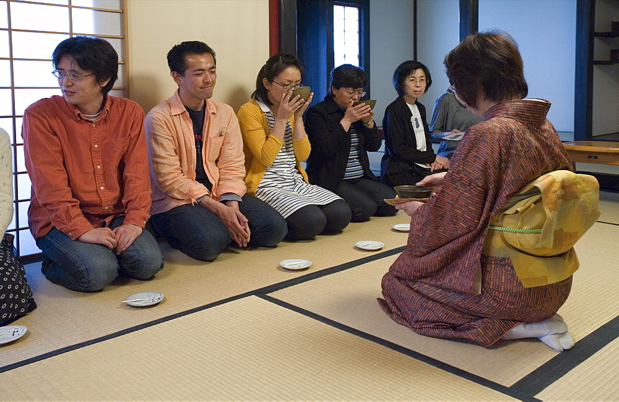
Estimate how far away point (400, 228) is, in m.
3.58
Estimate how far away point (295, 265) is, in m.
2.81
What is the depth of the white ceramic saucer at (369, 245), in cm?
316.0
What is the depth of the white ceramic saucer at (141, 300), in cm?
235.0
